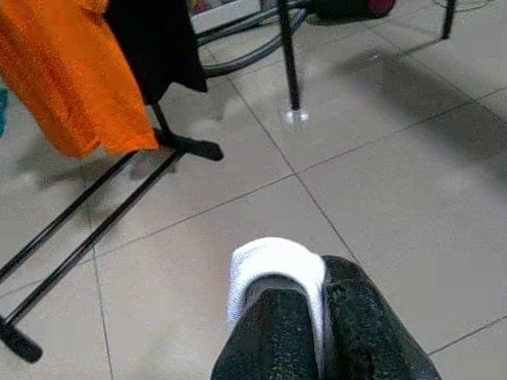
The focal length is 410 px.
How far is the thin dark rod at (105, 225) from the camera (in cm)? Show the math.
Physical size ≈ 59.3 cm
Opposite edges: (8, 323), (181, 150)
Apparent size = √((181 - 8)² + (323 - 150)²) = 245 px
Distance = focal length × physical size / apparent size = 410 × 59.3 / 245 = 99.2 cm
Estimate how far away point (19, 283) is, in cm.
97.1
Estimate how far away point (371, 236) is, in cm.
91.2
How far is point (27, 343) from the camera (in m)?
0.853
